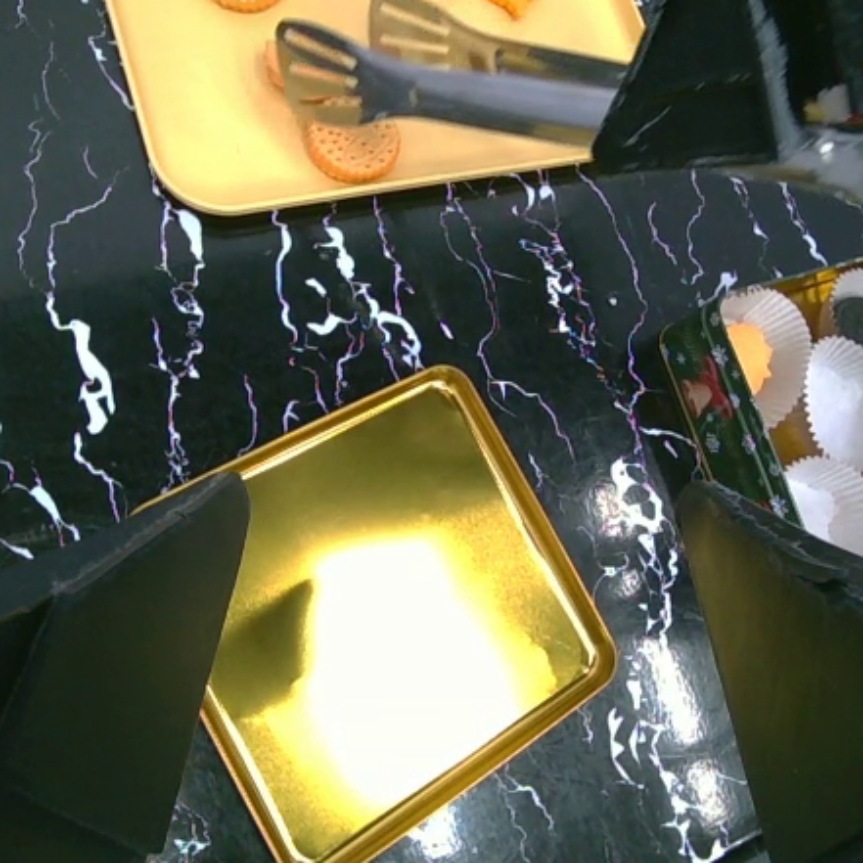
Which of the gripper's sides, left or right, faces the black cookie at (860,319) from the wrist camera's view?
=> right
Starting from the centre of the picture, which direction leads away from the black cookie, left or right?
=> left
